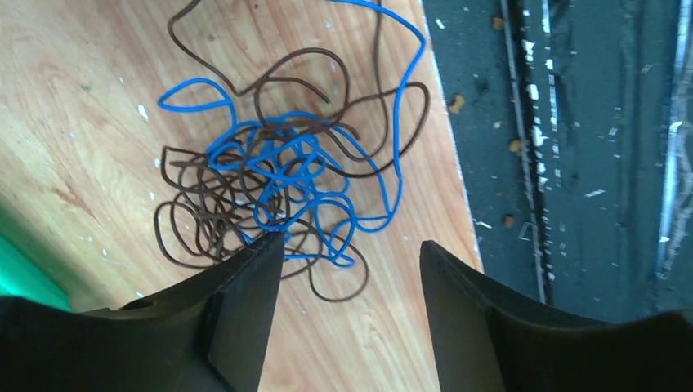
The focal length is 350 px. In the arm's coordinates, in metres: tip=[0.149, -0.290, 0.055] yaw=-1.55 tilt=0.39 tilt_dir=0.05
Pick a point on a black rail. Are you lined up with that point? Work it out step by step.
Black rail: pixel (529, 162)
Where the gripper would land: (353, 194)
Gap right in the image: about 0.097 m
Gap up in the image: about 0.014 m
Image right, in the arm's axes = (cos(yaw), sin(yaw)) = (cos(-1.55), sin(-1.55)) = (0.021, -1.000)
Image up, in the arm's axes = (-sin(yaw), cos(yaw)) = (1.000, 0.021)
Move = gap right * image right + gap up * image up = 0.097 * (0.021, -1.000) + 0.014 * (1.000, 0.021) = (0.016, -0.097) m
New position = tip + move = (0.149, -0.290) + (0.016, -0.097) = (0.165, -0.387) m
Distance to move = sqrt(0.016^2 + (-0.097)^2) = 0.098 m
Lined up (within 0.02 m)? 0.098 >= 0.02, so no
